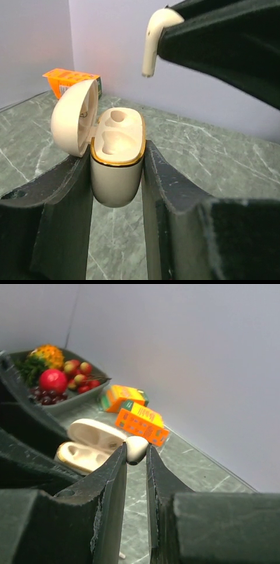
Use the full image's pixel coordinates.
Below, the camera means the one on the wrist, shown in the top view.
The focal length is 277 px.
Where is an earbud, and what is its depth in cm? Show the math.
Position in the image: (151, 41)
Opposite edges: (142, 62), (172, 10)
Span in the image = √((172 − 142)² + (62 − 10)²) = 60 px
True span ≈ 2.7 cm
Depth = focal length × true span ÷ span in the image = 277 × 2.7 ÷ 60 = 12.5 cm
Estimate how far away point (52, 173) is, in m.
0.10
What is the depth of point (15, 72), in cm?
78.9
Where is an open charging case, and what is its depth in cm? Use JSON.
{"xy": [117, 188], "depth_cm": 11.0}
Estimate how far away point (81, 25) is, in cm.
87.3
